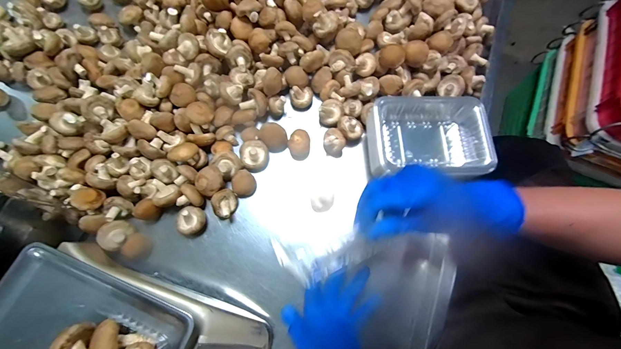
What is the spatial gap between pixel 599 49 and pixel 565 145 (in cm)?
44.9

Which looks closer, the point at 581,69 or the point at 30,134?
the point at 30,134

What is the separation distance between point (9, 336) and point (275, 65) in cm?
54.3

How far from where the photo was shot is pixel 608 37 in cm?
104.8

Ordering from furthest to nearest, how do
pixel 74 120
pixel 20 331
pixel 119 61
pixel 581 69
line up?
pixel 581 69 > pixel 119 61 > pixel 74 120 > pixel 20 331

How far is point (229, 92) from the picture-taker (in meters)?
0.472

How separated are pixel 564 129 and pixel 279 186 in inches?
45.72

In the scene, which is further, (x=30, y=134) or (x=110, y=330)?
(x=30, y=134)

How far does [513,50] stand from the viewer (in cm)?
175.2

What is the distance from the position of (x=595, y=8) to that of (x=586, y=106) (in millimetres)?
612

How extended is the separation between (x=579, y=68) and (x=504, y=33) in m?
0.849

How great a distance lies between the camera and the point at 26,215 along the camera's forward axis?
41.4 cm

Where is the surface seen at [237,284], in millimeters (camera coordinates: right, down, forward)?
(-123, 185, 442)

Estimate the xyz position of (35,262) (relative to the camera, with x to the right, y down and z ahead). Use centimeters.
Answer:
(-35.5, 11.4, 34.0)

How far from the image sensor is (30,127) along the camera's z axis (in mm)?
496

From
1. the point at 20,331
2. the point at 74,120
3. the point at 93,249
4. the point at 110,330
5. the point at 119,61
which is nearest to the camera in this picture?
the point at 110,330

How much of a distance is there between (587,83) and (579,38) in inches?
11.81

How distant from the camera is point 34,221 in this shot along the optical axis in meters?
0.413

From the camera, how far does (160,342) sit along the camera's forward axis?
306 mm

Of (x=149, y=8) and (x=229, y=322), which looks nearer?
(x=229, y=322)

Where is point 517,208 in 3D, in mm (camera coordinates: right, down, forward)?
(219, 36, 279)

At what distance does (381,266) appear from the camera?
0.461 meters

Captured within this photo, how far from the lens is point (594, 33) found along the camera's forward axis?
1.112 meters
